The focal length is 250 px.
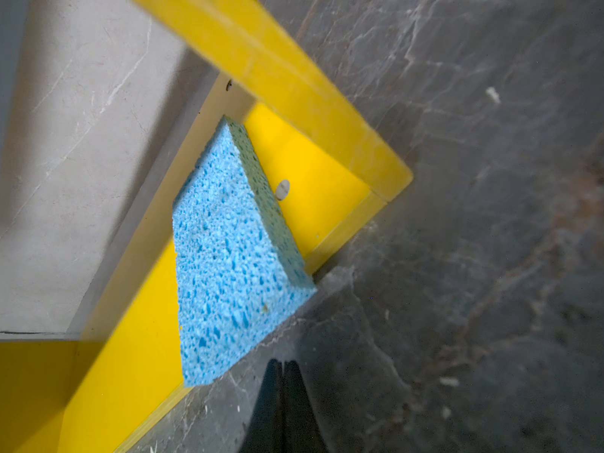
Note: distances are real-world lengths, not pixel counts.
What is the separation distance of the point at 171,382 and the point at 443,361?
5.84 inches

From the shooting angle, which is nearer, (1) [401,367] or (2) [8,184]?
(1) [401,367]

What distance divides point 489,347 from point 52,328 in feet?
2.902

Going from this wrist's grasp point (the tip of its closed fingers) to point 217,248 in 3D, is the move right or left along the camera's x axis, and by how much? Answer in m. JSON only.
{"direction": "left", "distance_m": 0.034}

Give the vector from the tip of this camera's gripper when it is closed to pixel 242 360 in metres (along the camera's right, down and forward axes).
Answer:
(-0.025, 0.012, 0.031)

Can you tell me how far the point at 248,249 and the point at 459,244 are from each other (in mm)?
71

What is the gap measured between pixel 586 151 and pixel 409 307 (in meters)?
0.055

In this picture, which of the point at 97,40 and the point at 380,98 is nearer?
the point at 380,98

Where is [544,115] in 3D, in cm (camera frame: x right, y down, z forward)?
(6.3, -2.7, 7.0)

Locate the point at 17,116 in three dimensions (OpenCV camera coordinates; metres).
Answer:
(-0.350, -0.126, 0.290)

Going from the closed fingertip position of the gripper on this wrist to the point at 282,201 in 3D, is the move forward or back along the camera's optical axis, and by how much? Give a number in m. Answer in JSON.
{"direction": "forward", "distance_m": 0.020}

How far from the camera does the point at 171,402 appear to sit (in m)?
0.155

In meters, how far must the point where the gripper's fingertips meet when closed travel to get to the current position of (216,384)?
0.065

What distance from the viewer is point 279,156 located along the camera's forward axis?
126mm

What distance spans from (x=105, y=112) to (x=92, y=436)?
343mm

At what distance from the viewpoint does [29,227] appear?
396 millimetres

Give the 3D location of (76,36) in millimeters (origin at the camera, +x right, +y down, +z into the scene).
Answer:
(-246, -193, 261)

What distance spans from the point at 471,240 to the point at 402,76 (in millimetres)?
66

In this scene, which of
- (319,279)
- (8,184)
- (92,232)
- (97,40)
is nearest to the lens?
(319,279)

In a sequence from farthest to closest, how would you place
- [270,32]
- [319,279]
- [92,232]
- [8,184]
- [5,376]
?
[92,232]
[8,184]
[5,376]
[319,279]
[270,32]

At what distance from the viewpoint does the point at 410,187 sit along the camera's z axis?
0.294ft

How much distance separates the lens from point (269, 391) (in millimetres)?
75

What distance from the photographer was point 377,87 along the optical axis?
110mm

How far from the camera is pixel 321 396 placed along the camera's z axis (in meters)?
0.093

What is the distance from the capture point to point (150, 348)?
0.587 feet

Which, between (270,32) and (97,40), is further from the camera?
(97,40)

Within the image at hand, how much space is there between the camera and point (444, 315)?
74 millimetres
